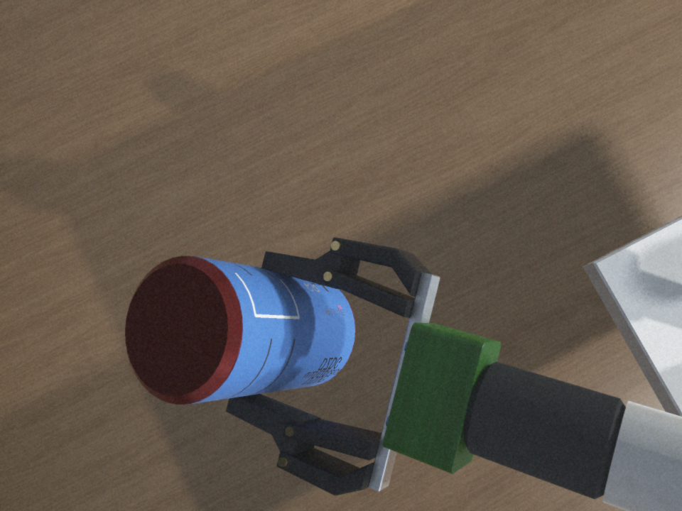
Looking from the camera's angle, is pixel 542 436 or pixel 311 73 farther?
pixel 311 73

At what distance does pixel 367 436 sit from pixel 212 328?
89 millimetres

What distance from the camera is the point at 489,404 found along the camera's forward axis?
0.258 m

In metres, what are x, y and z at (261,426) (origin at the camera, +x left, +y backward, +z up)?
(0.039, -0.314, -0.084)

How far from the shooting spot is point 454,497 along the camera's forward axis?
129.3 centimetres

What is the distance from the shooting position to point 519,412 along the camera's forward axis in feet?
0.828

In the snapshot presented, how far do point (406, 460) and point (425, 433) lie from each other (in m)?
1.093

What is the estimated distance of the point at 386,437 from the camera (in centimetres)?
27.8

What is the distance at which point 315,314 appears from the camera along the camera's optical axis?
13.06 inches

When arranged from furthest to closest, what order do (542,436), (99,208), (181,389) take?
(99,208) > (181,389) > (542,436)

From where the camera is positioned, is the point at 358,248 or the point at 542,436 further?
the point at 358,248

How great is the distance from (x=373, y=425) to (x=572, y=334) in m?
0.460

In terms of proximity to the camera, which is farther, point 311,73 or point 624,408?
point 311,73

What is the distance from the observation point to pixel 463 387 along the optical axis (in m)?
0.265

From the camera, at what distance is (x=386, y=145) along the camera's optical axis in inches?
55.44

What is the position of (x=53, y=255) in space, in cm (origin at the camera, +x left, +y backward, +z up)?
(61.3, -136.3, -0.1)

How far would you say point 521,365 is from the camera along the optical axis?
133.6cm

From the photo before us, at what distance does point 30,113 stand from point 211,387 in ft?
4.443

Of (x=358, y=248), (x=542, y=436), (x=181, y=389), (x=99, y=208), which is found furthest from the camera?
(x=99, y=208)

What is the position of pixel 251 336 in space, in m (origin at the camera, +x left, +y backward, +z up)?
(0.039, -0.277, -0.035)

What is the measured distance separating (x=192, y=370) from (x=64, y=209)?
1.236 metres

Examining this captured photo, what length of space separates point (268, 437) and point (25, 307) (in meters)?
0.579

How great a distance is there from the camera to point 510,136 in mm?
1414
